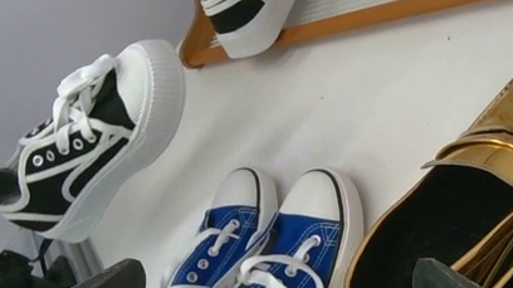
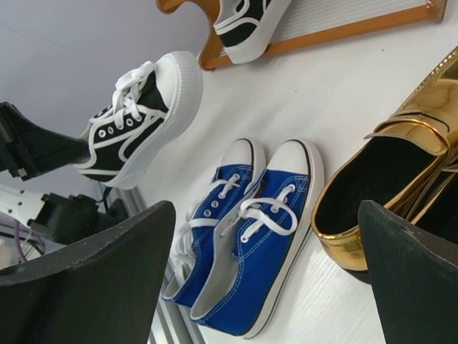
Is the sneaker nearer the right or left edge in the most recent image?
left
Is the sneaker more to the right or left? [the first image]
left
